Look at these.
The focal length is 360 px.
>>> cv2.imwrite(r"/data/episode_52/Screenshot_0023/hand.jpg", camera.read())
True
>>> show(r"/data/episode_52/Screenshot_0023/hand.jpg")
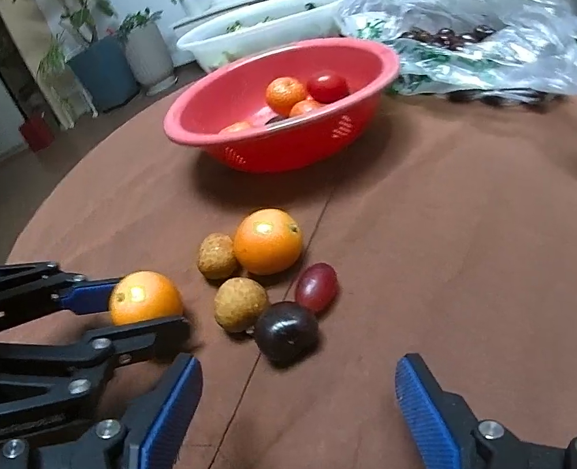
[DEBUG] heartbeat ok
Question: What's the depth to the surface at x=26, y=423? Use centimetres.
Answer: about 8.6 cm

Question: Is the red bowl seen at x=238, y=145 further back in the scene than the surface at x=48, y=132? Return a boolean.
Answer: false

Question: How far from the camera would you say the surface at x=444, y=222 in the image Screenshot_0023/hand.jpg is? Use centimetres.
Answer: about 19.3 cm

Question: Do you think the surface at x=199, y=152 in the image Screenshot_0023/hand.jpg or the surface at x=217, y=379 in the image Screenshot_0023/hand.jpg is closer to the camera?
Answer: the surface at x=217, y=379 in the image Screenshot_0023/hand.jpg

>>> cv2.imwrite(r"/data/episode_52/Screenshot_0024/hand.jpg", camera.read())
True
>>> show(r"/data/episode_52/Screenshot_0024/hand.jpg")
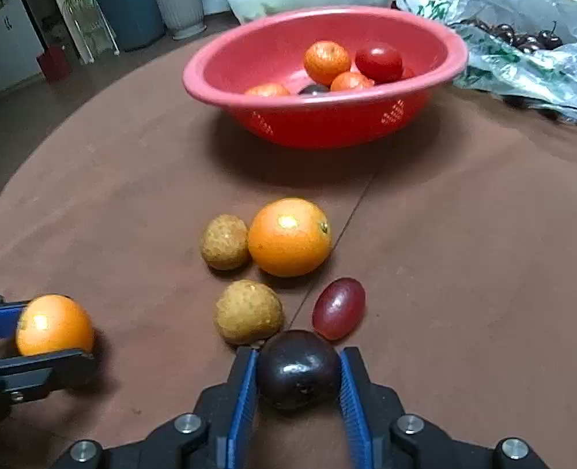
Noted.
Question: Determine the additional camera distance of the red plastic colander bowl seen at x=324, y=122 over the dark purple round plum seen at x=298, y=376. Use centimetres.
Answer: about 7.6 cm

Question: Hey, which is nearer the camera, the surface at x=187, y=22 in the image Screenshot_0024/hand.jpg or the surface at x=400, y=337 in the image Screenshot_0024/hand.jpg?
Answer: the surface at x=400, y=337 in the image Screenshot_0024/hand.jpg

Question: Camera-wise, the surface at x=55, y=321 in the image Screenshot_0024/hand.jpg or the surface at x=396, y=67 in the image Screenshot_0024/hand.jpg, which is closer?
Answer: the surface at x=55, y=321 in the image Screenshot_0024/hand.jpg

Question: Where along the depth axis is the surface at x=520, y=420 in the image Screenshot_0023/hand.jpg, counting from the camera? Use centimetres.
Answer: about 10.8 cm

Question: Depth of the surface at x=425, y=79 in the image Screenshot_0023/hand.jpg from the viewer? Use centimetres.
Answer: about 26.5 cm

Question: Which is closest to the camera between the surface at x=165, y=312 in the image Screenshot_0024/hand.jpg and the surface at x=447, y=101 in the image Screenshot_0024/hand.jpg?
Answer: the surface at x=165, y=312 in the image Screenshot_0024/hand.jpg

